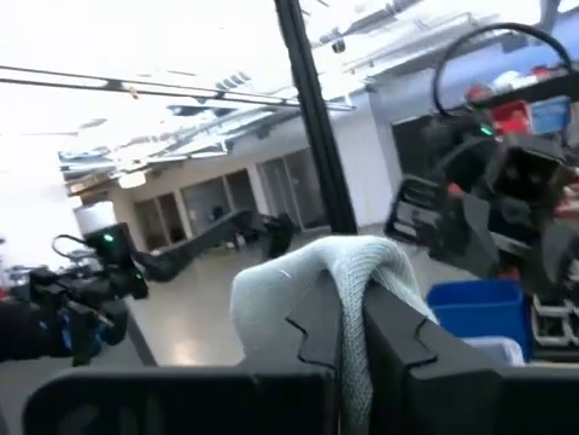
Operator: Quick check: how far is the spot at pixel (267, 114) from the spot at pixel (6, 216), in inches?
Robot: Straight line: 139.2 in.
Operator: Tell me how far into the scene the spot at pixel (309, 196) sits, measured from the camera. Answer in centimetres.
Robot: 559.9 cm or so.
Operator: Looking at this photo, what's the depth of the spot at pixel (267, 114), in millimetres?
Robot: Estimated at 5538 mm.
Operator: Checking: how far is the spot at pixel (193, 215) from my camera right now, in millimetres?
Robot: It's about 5536 mm away.
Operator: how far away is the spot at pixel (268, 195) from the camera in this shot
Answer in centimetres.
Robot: The spot at pixel (268, 195) sits about 561.1 cm away.
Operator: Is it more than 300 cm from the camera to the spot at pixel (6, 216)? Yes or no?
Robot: yes
